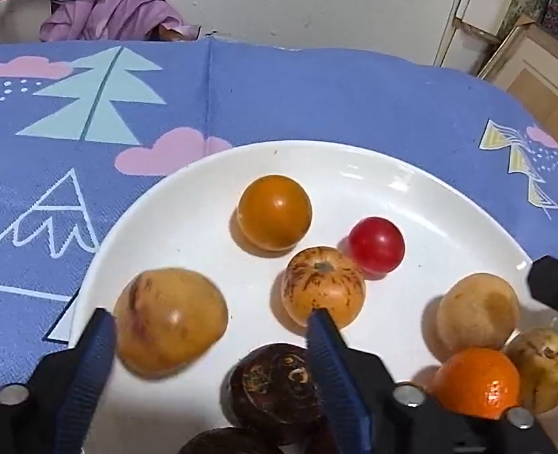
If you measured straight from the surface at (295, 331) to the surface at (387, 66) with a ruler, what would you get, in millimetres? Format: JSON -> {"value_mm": 372}
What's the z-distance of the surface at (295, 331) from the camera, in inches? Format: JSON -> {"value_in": 7.3}
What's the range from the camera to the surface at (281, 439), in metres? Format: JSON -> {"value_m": 0.132}
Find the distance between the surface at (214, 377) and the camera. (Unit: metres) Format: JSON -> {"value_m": 0.159}
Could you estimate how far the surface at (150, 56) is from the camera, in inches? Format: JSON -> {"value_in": 13.0}
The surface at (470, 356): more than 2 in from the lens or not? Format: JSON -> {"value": true}
